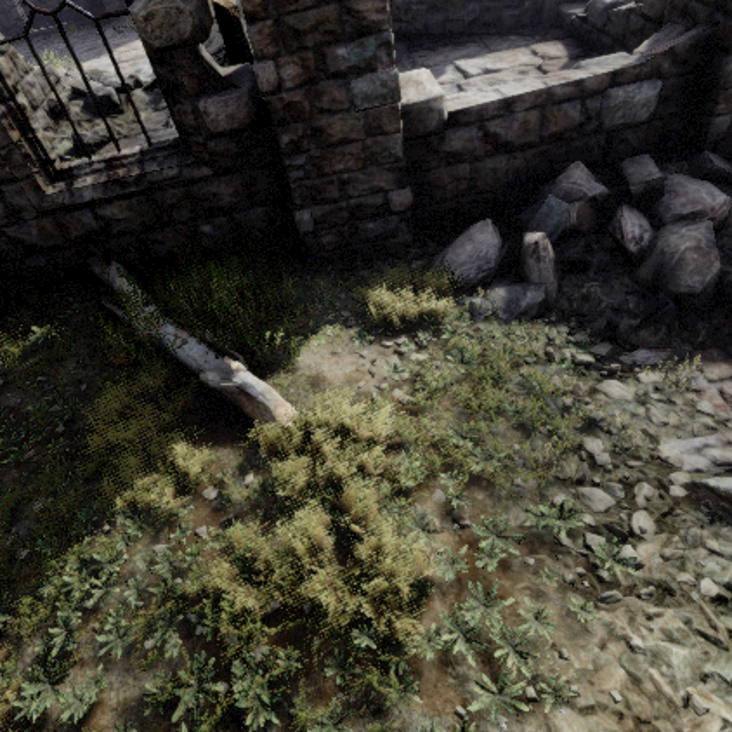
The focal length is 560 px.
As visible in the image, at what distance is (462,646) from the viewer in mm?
3612

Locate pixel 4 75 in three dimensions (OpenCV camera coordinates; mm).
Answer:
(-3717, -2983, 5199)

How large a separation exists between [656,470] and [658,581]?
0.92 metres

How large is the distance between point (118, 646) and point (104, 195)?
4.64m

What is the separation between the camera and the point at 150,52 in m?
5.01

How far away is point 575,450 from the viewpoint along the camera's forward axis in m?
4.70

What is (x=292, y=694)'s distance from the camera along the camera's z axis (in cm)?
347

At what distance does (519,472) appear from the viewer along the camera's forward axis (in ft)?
14.9

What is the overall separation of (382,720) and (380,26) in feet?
17.8

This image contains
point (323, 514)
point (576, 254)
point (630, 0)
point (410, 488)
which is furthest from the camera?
point (630, 0)

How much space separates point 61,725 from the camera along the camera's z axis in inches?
137

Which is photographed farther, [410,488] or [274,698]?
[410,488]

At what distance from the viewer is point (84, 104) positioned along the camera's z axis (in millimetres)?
9631

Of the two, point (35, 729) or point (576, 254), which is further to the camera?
point (576, 254)

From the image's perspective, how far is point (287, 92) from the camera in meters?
5.24

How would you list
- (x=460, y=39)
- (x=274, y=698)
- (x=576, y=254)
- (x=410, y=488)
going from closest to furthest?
(x=274, y=698) → (x=410, y=488) → (x=576, y=254) → (x=460, y=39)

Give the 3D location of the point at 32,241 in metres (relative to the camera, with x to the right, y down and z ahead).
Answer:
(-4.02, -1.49, 6.26)

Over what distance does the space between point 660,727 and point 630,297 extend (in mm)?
3697

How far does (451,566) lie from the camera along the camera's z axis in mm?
3964

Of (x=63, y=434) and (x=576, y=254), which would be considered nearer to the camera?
(x=63, y=434)

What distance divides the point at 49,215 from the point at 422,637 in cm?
583

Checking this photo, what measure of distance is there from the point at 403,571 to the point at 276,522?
92cm

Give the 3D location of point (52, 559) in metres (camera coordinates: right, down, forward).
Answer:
(-2.36, 1.44, 4.12)
